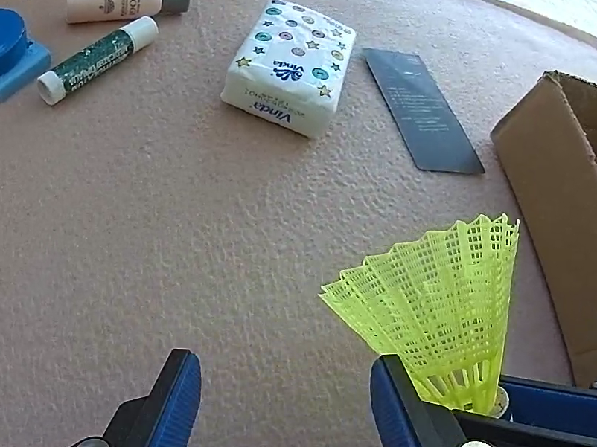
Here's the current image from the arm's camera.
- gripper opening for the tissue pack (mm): 52
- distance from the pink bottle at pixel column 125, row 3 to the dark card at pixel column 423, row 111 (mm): 184
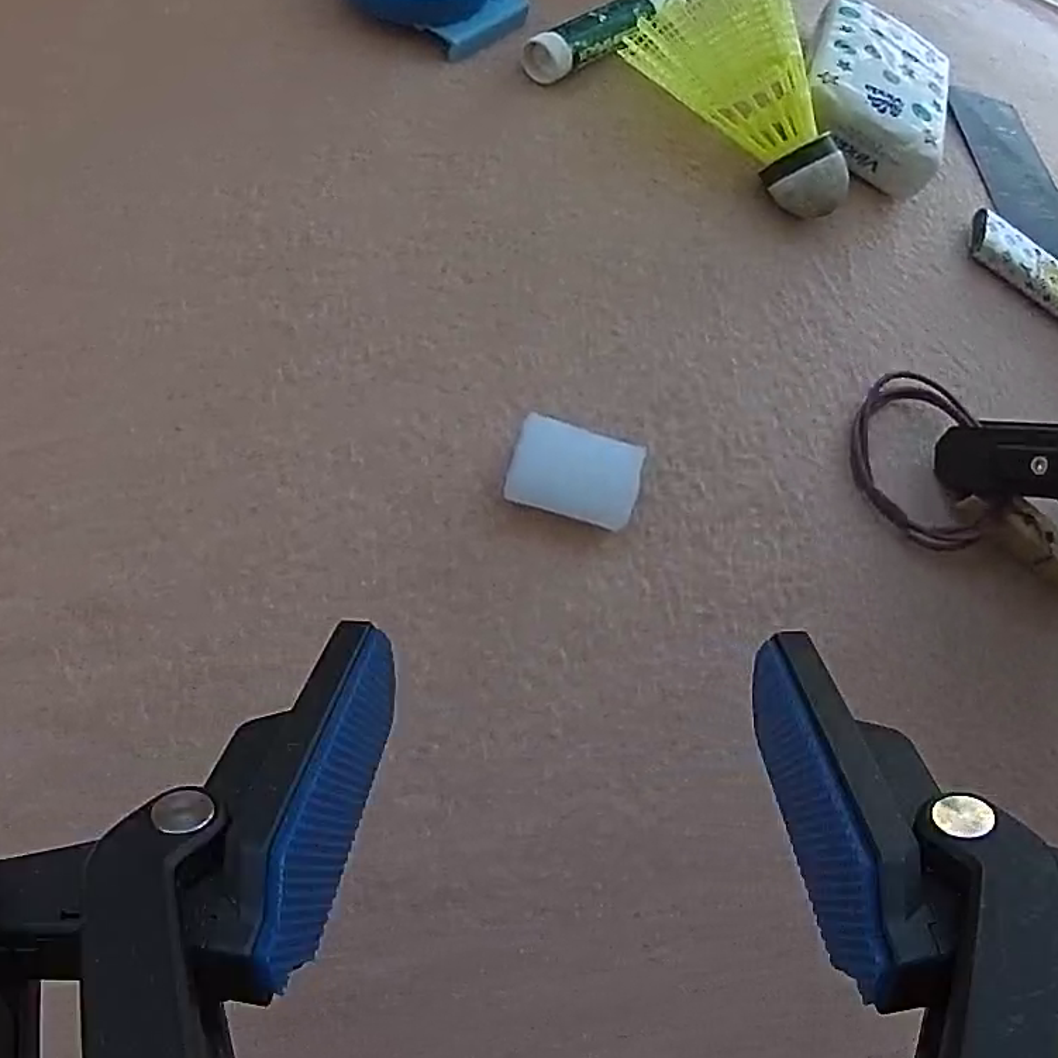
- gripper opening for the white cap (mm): 21
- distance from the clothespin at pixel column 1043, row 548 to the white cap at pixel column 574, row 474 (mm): 148
